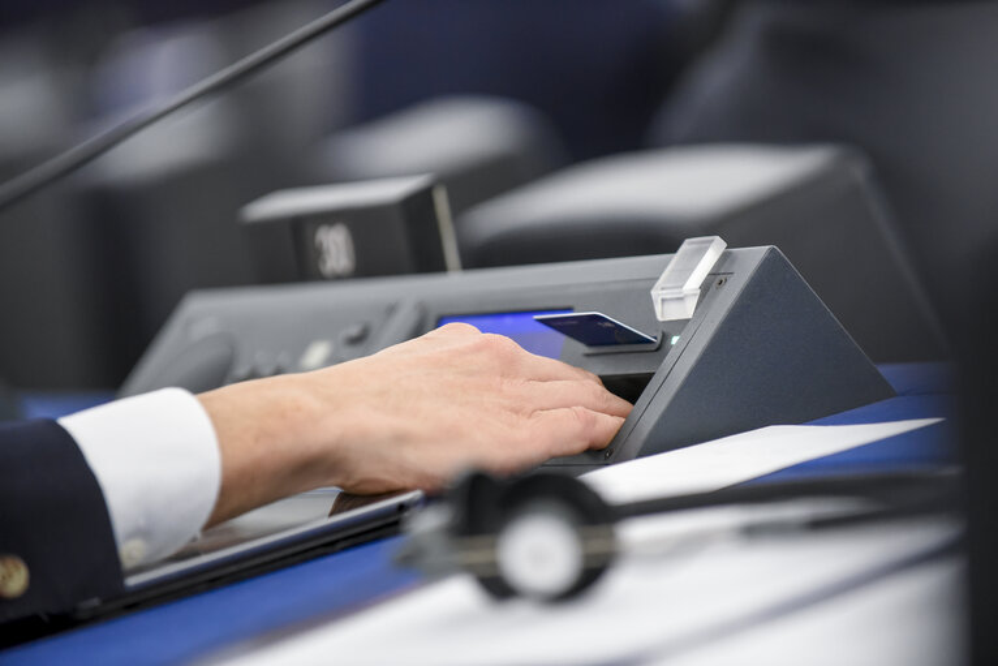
The white shirt cuff is at a depth of 35 in.
The small display screen is at a depth of 41 in.
The dark gray console panel at (670, 383) is at a depth of 37 in.
